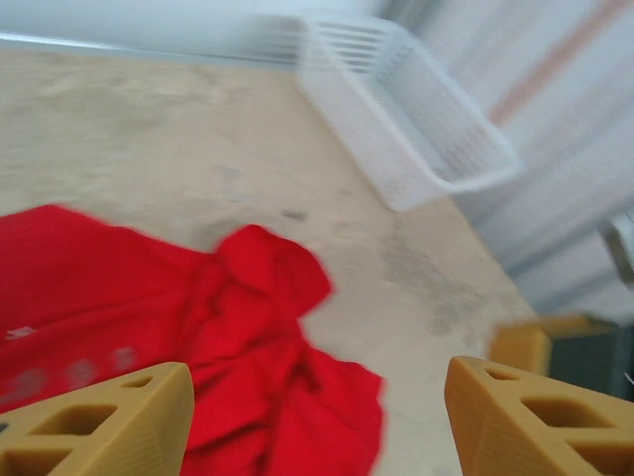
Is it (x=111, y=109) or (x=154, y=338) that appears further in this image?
(x=111, y=109)

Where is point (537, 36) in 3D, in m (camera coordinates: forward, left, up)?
(0.572, -0.336, 0.298)

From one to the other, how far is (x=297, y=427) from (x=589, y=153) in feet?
1.840

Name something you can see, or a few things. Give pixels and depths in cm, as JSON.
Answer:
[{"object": "basket", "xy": [406, 119], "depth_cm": 71.5}, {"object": "t-shirt", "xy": [208, 327], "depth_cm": 30.4}]

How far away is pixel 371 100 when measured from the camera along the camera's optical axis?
484 mm

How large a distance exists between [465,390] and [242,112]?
1.645 feet

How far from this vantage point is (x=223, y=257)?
0.345 m

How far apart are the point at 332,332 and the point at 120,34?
0.511 metres

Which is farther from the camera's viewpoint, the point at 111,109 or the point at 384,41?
the point at 384,41

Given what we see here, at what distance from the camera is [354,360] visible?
391mm

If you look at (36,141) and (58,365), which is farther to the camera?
(36,141)

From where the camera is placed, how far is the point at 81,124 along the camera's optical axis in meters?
0.396

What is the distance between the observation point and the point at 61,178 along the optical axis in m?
0.354

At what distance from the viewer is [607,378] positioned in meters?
0.183

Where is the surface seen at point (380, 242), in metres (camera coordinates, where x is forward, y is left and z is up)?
(0.507, -0.089, -0.009)

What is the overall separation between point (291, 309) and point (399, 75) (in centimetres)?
53.9

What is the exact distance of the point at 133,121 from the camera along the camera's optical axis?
16.88 inches

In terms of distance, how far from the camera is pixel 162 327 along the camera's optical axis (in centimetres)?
31.2
